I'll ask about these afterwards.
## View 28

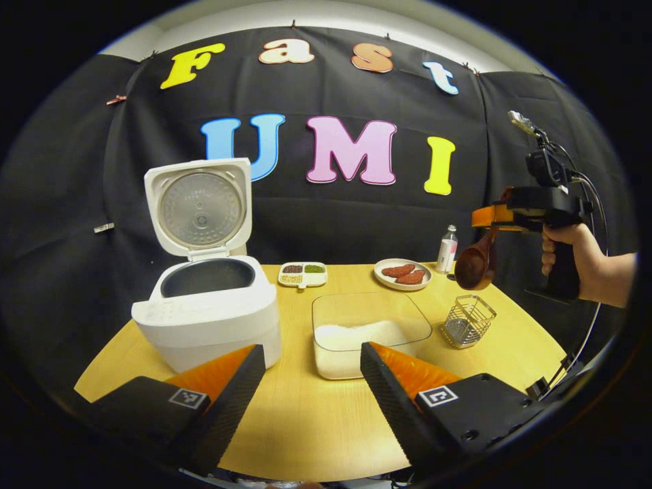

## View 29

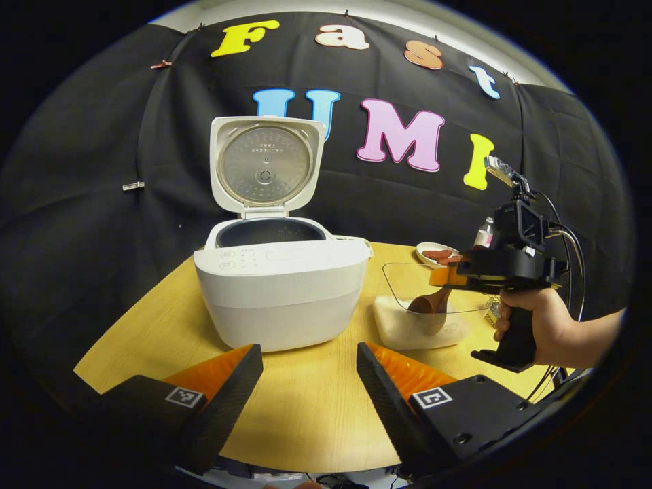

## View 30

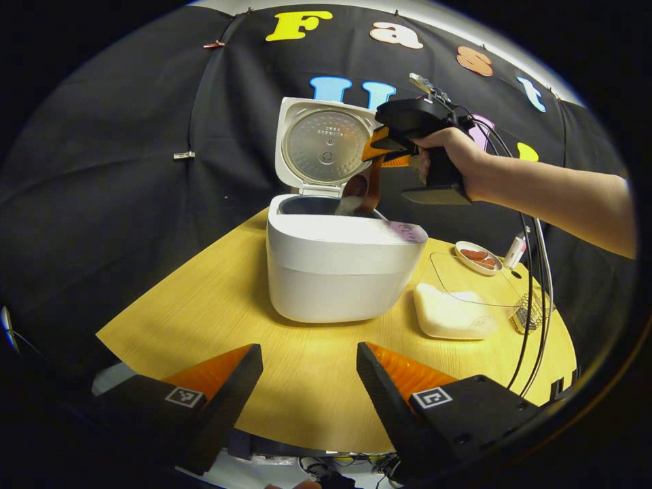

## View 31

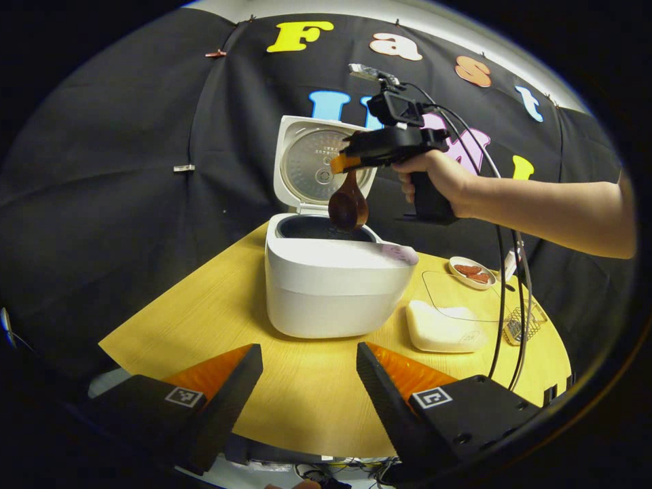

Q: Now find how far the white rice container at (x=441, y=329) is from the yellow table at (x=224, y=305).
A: ~40.4 cm
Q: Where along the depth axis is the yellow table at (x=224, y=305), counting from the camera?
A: ~36.9 cm
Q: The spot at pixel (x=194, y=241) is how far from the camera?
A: ~89.6 cm
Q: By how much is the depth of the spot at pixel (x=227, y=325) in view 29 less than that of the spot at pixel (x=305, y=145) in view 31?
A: 18.9 cm
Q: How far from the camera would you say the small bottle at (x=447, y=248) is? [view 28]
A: ~68.7 cm
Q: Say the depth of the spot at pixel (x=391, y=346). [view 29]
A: ~32.2 cm
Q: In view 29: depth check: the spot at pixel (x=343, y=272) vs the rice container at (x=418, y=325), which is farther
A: the rice container at (x=418, y=325)
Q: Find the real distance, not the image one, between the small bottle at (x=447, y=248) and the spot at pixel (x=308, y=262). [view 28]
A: ~50.9 cm
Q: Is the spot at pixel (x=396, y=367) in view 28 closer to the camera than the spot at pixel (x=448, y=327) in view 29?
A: yes
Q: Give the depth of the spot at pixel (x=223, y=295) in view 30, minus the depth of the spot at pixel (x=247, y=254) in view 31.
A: -23.2 cm
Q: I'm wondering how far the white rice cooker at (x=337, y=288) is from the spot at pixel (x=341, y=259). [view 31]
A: ~4.5 cm
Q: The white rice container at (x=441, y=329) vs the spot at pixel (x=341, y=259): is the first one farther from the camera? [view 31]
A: yes
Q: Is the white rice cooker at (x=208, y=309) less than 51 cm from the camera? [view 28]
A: yes
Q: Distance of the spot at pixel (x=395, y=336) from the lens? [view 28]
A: ~40.4 cm
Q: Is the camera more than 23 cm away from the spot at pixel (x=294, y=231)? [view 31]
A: yes
